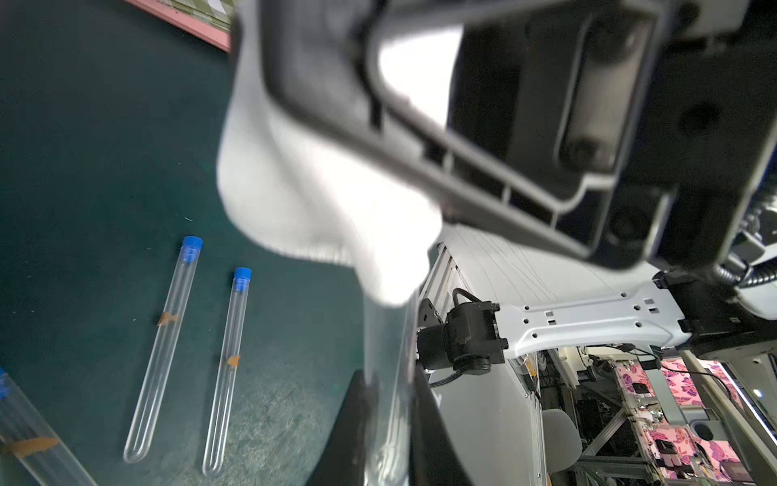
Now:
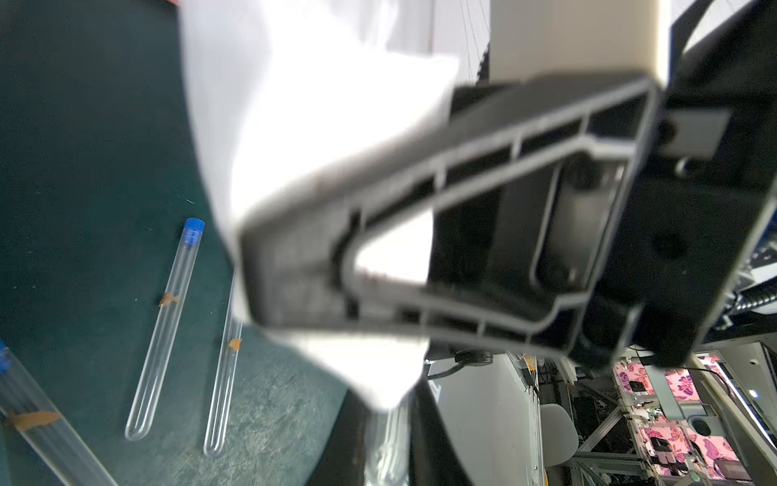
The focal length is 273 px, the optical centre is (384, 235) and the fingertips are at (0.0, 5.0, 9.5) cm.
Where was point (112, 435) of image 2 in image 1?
[111, 458]
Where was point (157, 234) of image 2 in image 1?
[154, 253]
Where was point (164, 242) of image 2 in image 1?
[161, 261]
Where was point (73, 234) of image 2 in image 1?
[69, 256]
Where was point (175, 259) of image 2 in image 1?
[173, 278]
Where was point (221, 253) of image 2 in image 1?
[220, 268]
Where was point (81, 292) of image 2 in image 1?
[78, 314]
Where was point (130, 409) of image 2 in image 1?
[128, 431]
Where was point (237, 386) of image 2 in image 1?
[236, 403]
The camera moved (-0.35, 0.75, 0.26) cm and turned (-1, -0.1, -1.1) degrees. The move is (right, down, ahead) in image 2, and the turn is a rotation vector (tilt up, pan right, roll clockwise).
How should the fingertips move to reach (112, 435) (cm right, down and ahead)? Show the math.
Same point in image 1: (111, 458)
Lens distortion: small, but non-square pixels can throw off triangulation
Depth ≈ 17.8 cm
Right of the camera ≈ -17.8 cm
Down from the camera ≈ 12.3 cm
Offset = (right, down, depth) − fingertips = (-17.8, 12.3, 17.8) − (0.0, 5.0, 9.5) = (-17.8, 7.3, 8.3) cm
If I closed now, would that point be between the fingertips? no
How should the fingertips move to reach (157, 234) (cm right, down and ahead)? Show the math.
Same point in image 1: (154, 253)
Lens distortion: small, but non-square pixels can throw off triangulation
Depth ≈ 23.4 cm
Right of the camera ≈ -19.6 cm
Down from the camera ≈ 0.0 cm
Offset = (right, down, depth) − fingertips = (-19.6, 0.0, 23.4) − (0.0, 5.0, 9.5) = (-19.6, -5.0, 13.9) cm
If I closed now, would that point be between the fingertips? no
